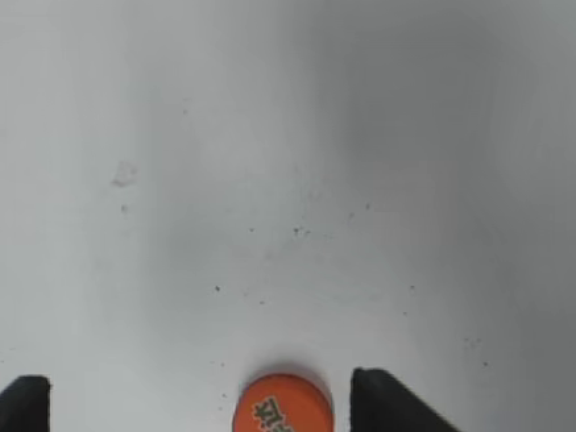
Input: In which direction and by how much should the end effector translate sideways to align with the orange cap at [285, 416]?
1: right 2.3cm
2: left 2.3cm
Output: 1
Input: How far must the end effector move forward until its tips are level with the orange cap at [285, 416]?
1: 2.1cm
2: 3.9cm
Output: 2
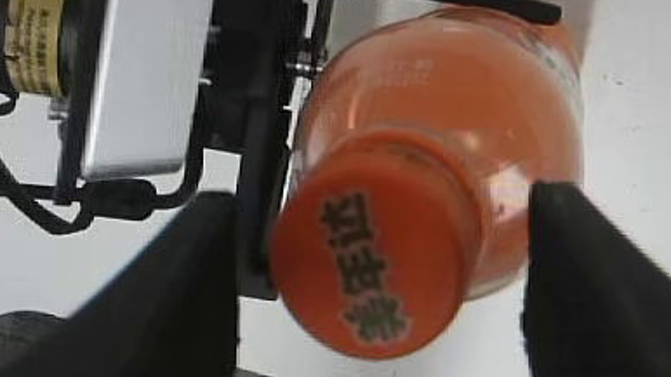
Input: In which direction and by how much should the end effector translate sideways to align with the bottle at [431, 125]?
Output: Right 0.8cm.
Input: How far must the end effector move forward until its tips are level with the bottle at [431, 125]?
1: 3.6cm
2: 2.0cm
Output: 2
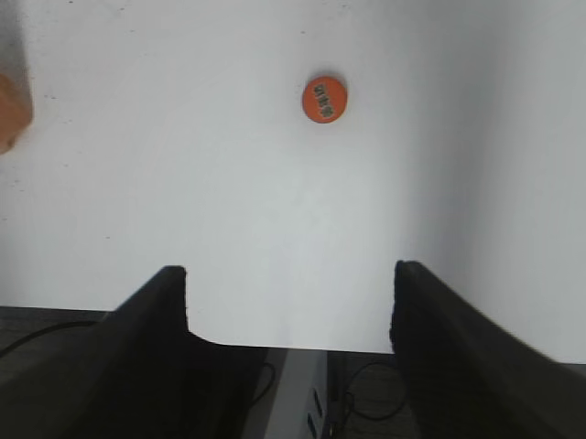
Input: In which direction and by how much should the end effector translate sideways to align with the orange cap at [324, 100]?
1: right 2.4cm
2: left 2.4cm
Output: 1
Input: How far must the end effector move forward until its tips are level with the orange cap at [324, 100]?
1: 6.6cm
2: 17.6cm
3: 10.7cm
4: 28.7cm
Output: 2
